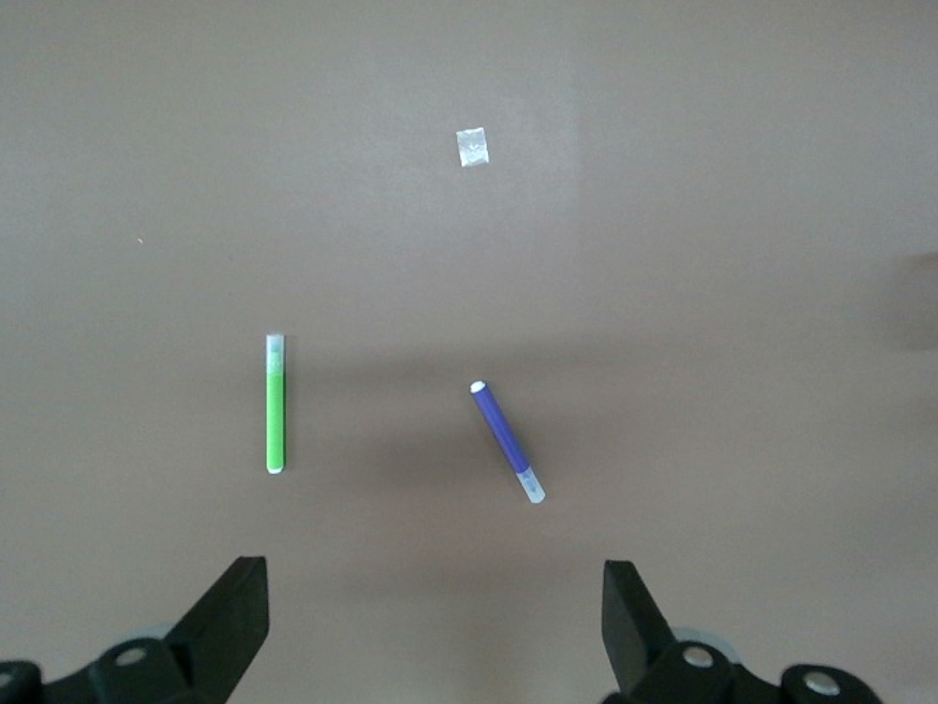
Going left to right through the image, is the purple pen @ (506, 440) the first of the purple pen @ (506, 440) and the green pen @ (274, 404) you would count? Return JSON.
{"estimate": "no"}

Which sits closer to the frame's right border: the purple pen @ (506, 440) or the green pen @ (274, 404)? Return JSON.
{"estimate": "the purple pen"}

